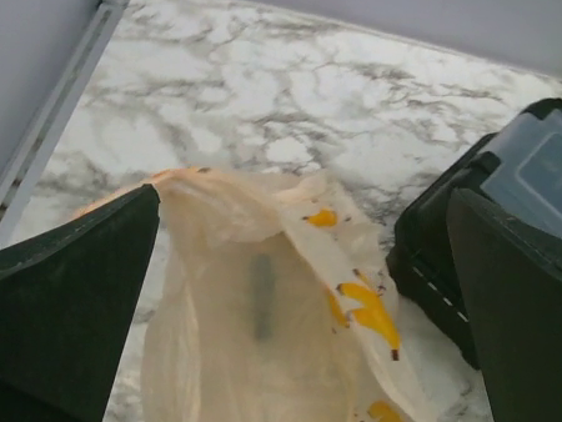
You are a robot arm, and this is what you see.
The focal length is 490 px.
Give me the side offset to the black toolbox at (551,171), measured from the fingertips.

Should be 203 millimeters to the right.

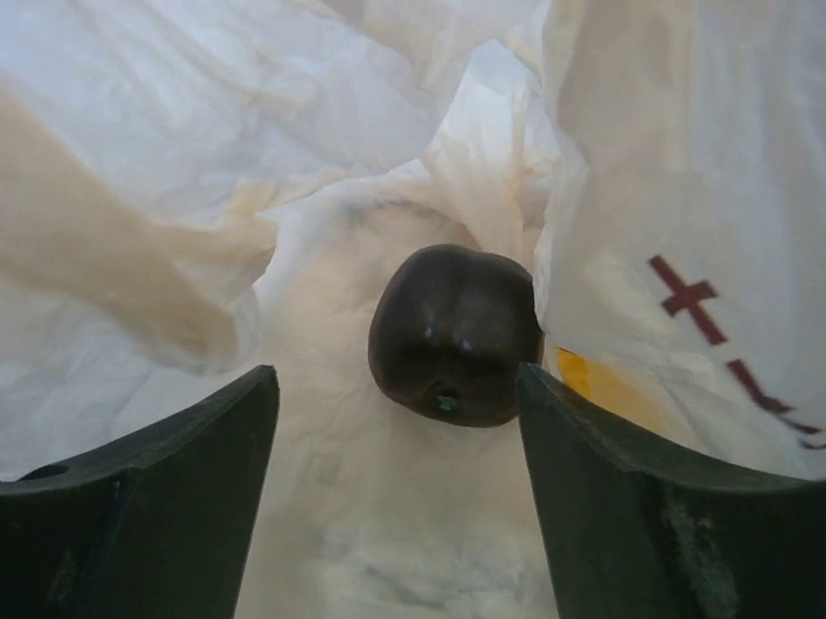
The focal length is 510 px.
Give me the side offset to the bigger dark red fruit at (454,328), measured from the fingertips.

Should be 19 millimeters to the right.

